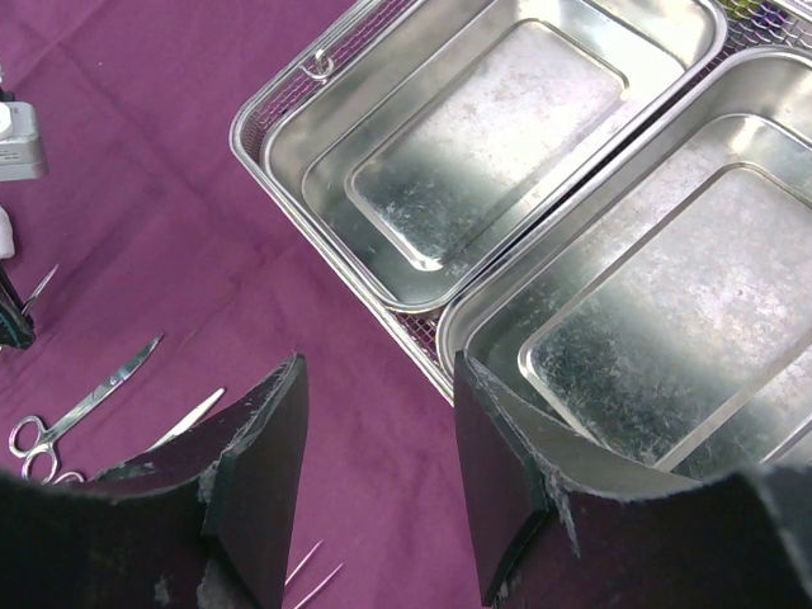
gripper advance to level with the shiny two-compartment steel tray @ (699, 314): 9.7 centimetres
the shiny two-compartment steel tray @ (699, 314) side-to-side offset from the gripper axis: right by 16.7 centimetres
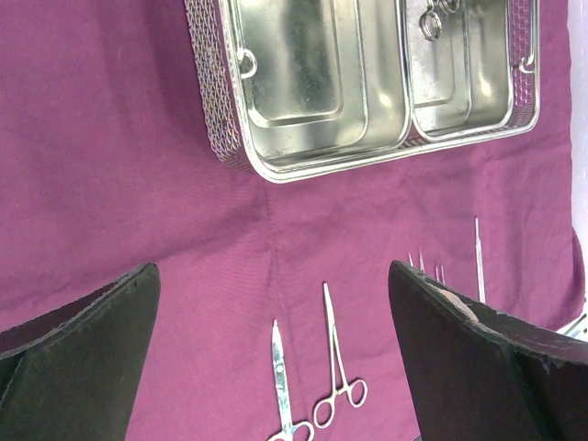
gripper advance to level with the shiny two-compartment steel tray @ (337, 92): 21.9 centimetres
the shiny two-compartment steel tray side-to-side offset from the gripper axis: right by 5.5 centimetres
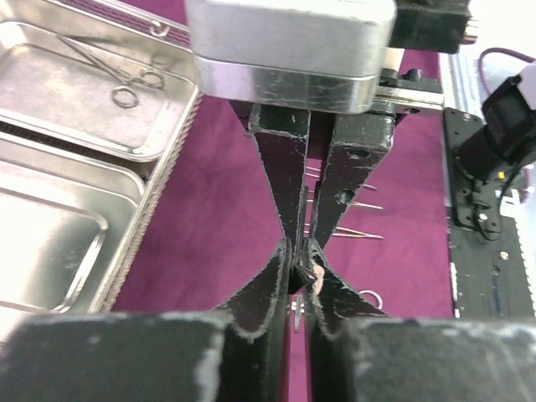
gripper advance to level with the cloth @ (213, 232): 13.0 centimetres
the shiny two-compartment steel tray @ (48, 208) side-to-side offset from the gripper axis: left by 22.6 centimetres
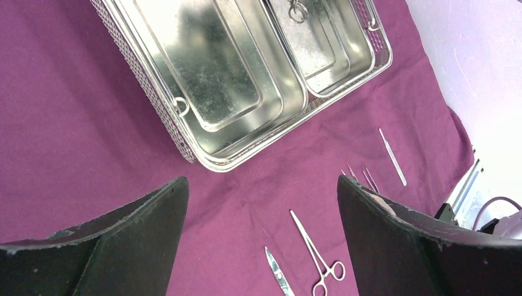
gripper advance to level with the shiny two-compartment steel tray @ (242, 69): 20.9 centimetres
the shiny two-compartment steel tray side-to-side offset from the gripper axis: left by 2.6 centimetres
